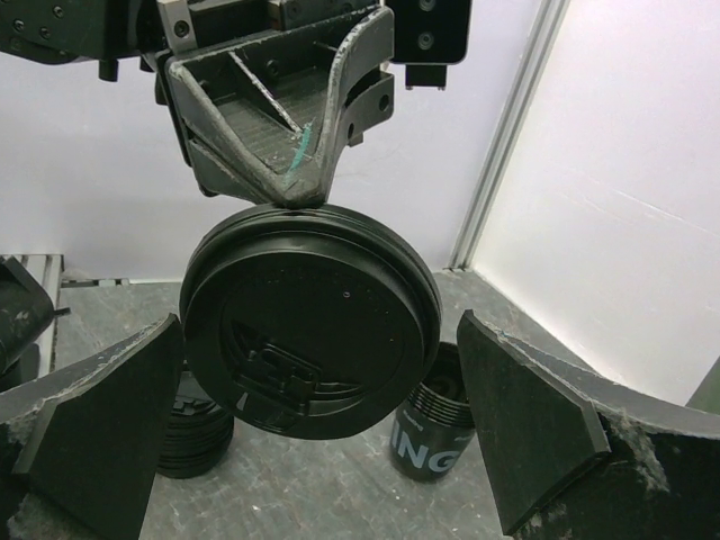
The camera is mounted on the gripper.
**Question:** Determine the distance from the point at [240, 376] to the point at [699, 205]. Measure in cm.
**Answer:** About 68.0 cm

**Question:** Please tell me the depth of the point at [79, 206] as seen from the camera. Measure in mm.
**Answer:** About 645 mm

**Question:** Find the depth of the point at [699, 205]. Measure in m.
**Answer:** About 0.642 m

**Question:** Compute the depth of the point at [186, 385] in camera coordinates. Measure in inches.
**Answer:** About 17.0 in

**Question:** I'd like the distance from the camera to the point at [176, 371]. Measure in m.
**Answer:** About 0.138 m

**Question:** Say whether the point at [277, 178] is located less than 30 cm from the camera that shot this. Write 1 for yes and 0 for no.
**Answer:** 1

